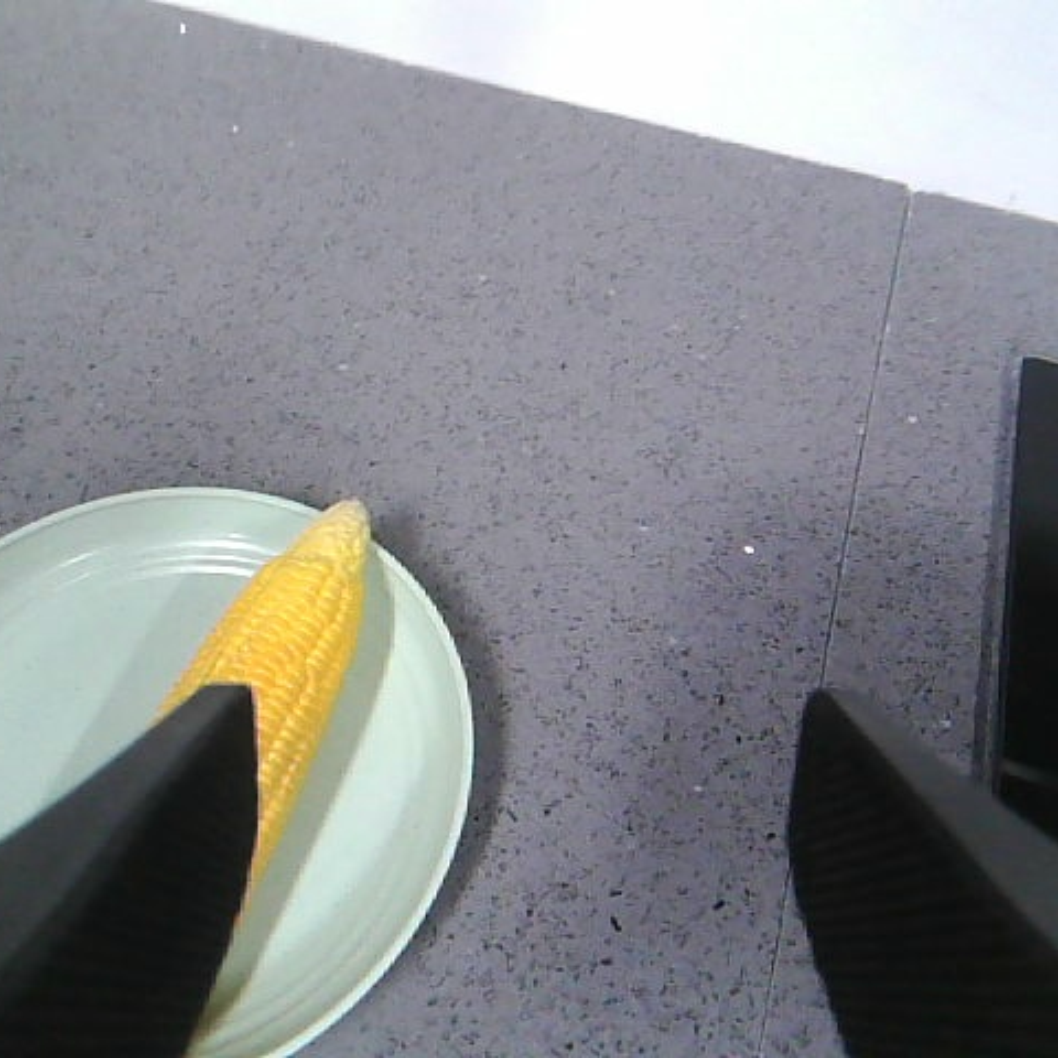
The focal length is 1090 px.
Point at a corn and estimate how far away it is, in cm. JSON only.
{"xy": [285, 638], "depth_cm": 33.1}
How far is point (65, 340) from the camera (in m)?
0.468
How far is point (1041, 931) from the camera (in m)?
0.073
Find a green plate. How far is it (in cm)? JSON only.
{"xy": [36, 660], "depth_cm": 37.0}
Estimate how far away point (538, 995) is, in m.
0.322
